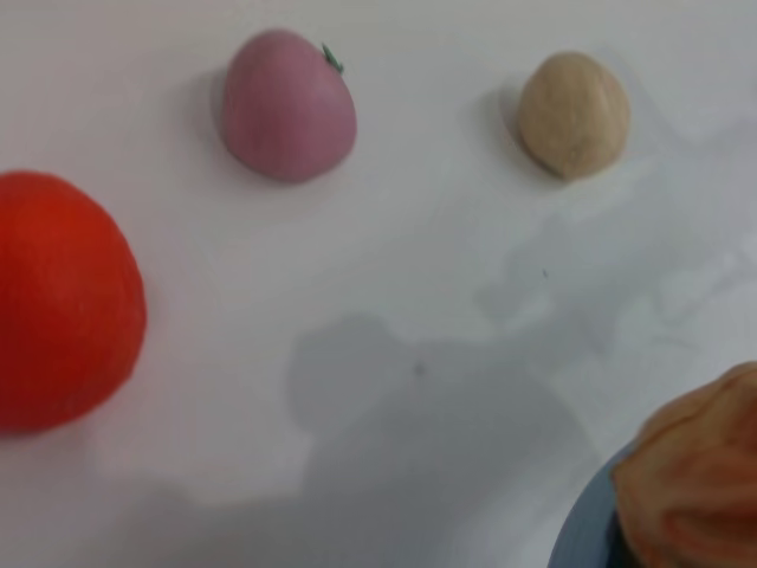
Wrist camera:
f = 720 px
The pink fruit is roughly 56 millimeters across.
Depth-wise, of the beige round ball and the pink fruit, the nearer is the pink fruit.
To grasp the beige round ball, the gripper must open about 61 millimeters.
